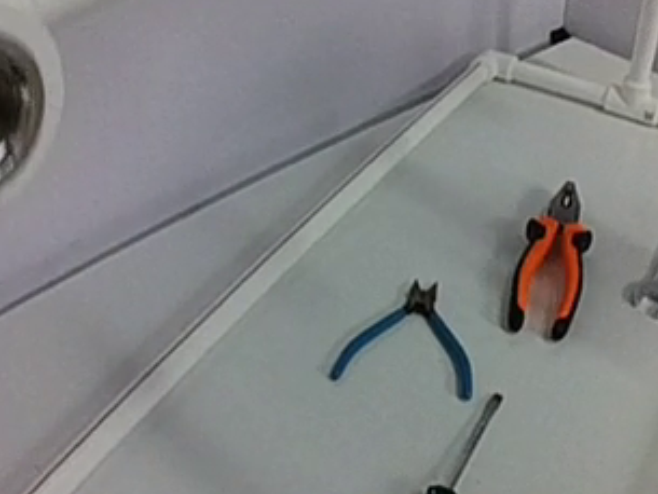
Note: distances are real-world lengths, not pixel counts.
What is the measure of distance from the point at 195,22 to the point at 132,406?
13.51 inches

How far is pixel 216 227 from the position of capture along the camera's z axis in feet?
2.303

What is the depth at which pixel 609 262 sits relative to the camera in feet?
2.060

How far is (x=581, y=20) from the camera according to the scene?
39.80 inches

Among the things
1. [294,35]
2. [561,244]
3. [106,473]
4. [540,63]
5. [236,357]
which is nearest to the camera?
[106,473]

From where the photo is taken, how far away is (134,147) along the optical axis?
67.5 cm

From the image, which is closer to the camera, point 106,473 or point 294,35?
point 106,473

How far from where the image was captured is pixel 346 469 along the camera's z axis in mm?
487

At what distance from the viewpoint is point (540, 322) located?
1.892 feet

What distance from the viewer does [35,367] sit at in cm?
57.6

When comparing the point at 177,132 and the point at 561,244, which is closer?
the point at 561,244

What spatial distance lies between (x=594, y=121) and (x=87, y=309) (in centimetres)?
59.2

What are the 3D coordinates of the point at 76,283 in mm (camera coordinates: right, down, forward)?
(-233, 33, 652)

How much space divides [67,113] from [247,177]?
230 millimetres

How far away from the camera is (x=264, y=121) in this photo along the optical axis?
2.500ft

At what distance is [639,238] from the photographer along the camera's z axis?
0.647m

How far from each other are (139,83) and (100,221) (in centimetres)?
13.7

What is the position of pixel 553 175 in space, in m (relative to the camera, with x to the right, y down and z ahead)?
(0.230, -0.074, 0.730)

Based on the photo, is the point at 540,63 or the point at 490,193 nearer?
the point at 490,193

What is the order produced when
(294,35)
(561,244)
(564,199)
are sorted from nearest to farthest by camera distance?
(561,244), (564,199), (294,35)

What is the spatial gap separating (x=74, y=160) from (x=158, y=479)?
0.300 meters

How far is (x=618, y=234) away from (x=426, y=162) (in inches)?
8.42

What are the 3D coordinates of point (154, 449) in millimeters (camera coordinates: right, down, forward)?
(-129, 145, 510)
